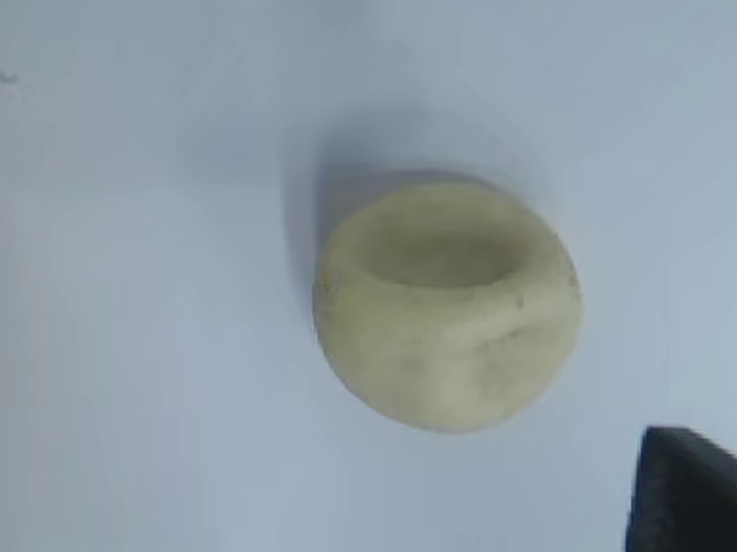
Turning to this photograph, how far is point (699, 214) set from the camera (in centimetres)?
24.1

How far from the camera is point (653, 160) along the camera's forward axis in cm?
24.0

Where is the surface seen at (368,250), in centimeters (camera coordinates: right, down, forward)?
(0.0, -0.6, 23.6)

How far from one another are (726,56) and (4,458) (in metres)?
0.209

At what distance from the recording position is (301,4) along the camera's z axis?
24.2 centimetres

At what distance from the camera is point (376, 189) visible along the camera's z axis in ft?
0.809

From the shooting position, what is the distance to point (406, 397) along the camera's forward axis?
8.74 inches

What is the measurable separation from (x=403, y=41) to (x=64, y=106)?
89 mm

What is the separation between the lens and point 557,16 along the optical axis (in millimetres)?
237

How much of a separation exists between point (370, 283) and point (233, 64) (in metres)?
0.069

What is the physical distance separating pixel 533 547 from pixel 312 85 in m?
0.128

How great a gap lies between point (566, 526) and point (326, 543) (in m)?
0.061

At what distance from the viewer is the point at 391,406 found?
0.742 feet

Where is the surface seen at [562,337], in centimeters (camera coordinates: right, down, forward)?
(4.3, 1.3, 22.4)

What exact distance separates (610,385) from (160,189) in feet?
0.401

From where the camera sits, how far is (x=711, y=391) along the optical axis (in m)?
0.246

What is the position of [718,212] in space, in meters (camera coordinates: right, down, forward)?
(0.082, -0.015, 0.241)

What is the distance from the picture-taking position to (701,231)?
0.241 m
